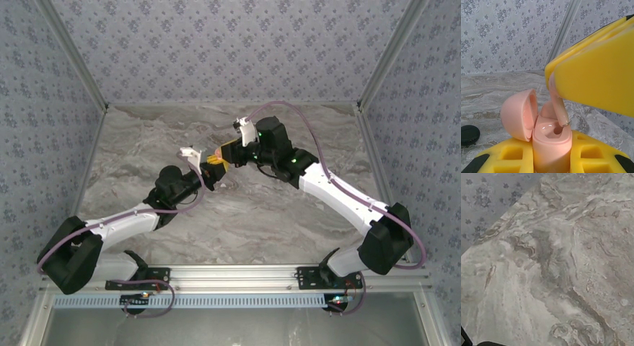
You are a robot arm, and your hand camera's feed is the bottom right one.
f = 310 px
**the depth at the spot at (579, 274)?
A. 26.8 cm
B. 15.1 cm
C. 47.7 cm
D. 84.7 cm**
C

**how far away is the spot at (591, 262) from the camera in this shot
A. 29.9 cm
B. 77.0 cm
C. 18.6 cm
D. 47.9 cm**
D

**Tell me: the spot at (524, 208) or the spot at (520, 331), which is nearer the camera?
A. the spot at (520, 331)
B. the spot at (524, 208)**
A

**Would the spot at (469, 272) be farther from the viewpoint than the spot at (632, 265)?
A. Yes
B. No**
A

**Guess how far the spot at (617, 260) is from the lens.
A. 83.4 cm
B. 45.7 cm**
B

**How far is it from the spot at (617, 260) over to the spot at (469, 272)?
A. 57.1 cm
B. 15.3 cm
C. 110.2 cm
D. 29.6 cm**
D

